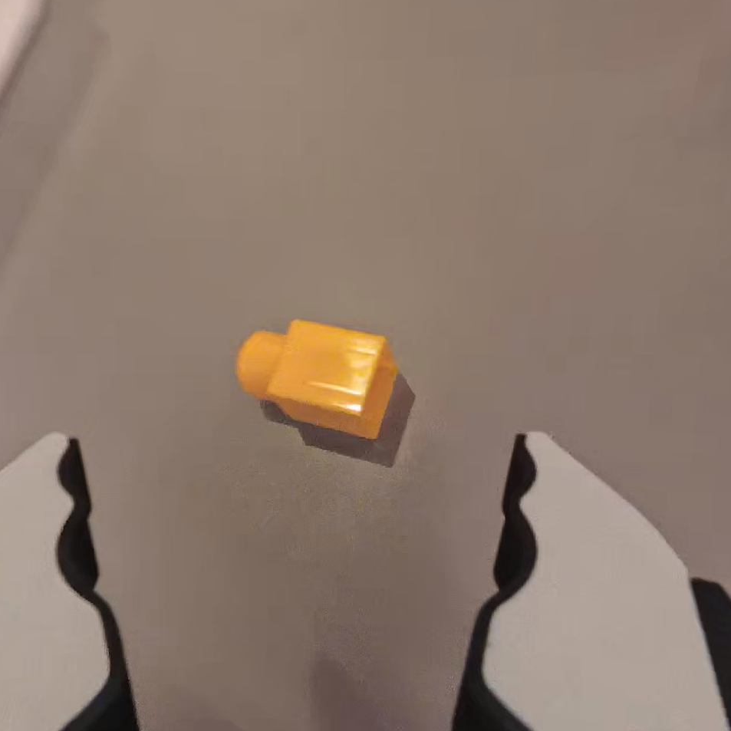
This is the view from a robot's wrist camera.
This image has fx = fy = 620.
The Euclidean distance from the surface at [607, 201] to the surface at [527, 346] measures 7 centimetres.
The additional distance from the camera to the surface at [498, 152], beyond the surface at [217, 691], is 7 centimetres.
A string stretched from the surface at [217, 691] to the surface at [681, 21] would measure 33 centimetres.
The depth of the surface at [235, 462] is 26 centimetres.
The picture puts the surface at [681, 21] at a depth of 30 centimetres.
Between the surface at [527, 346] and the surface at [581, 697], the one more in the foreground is the surface at [581, 697].
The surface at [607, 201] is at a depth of 27 centimetres.
